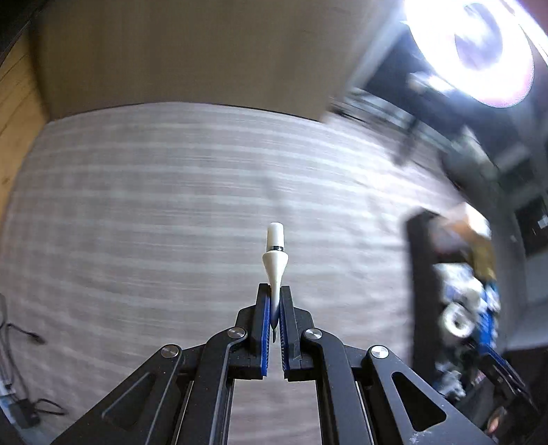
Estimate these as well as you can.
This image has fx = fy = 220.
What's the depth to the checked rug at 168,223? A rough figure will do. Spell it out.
eight inches

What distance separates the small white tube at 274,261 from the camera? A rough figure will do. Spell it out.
four inches

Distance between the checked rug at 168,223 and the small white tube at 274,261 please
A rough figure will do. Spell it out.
six inches

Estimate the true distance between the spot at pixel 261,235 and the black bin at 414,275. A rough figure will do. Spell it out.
nine inches

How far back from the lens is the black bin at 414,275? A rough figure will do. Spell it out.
ten inches

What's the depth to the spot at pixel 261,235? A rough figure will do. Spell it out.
nine inches

